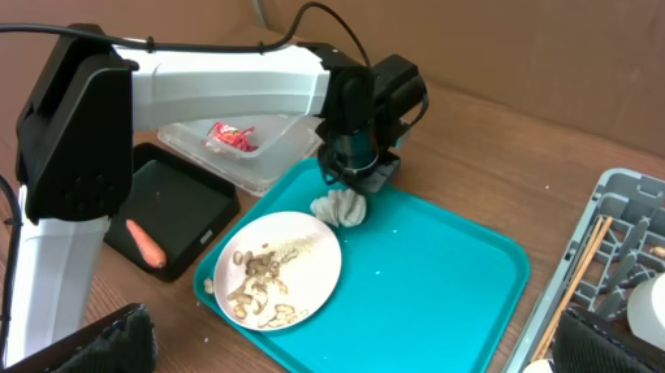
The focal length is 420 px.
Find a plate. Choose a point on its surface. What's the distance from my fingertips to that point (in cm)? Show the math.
Where the fingertips would meet: at (351, 328), depth ≈ 9.5 cm
Plate: at (285, 239), depth ≈ 64.5 cm
Forward = object depth - fingertip depth = 64.5 - 9.5 = 55.0 cm
Right of the fingertips ≈ -10.2 cm
Down from the fingertips ≈ 6.6 cm
Total distance = √(forward² + right² + down²) = √(55.0² + (-10.2)² + 6.6²) = 56.3 cm
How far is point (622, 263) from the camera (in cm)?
52.2
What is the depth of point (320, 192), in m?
0.708
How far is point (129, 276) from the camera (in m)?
0.655
